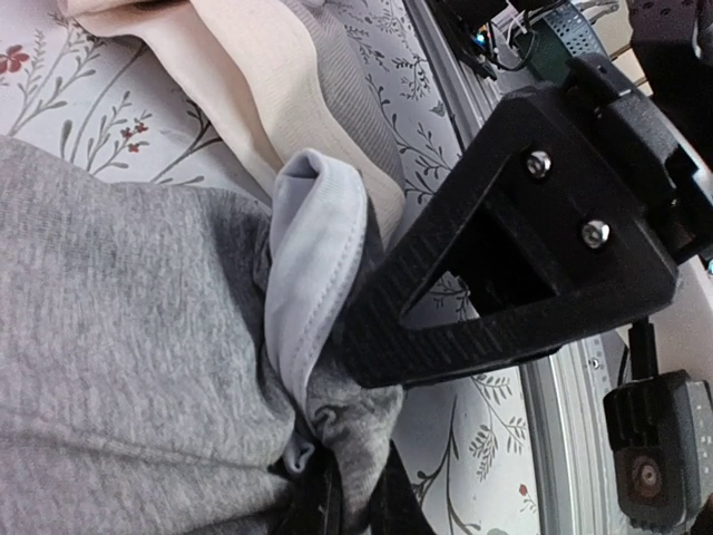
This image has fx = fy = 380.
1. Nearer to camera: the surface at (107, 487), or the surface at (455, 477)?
the surface at (107, 487)
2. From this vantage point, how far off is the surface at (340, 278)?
approximately 8.5 centimetres
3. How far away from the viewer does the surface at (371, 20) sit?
approximately 24.0 centimetres
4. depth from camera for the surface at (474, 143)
approximately 8.2 centimetres
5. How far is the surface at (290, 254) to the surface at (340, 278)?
approximately 1.3 centimetres
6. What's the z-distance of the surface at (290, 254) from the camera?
approximately 8.6 centimetres
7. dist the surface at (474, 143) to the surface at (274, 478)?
approximately 9.4 centimetres
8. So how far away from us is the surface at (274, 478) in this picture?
approximately 8.3 centimetres
